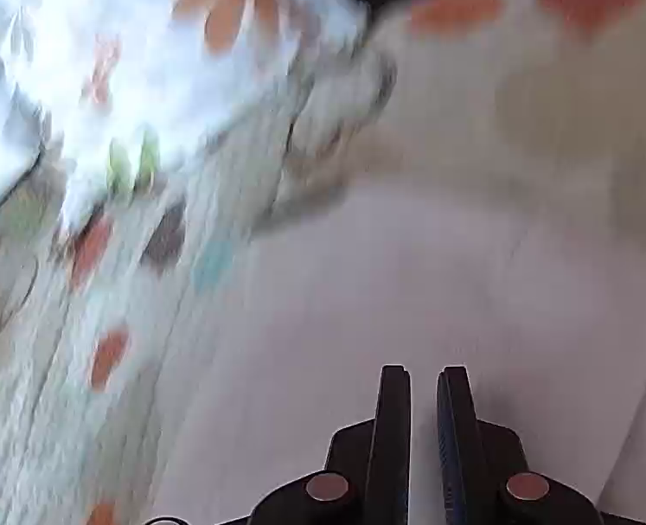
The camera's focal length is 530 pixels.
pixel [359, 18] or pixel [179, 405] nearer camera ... Pixel [179, 405]
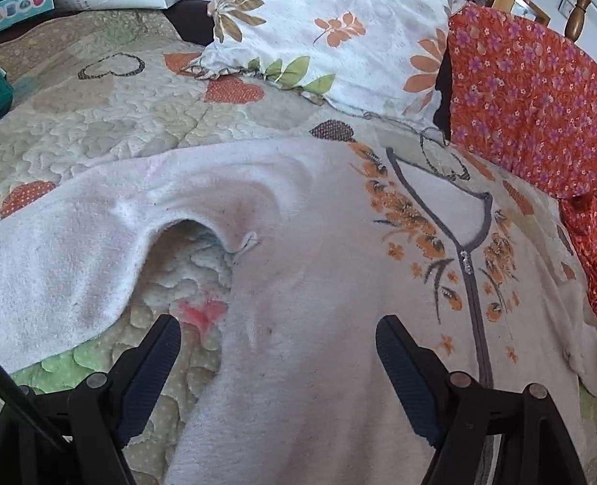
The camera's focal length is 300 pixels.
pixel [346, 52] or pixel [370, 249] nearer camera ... Pixel [370, 249]
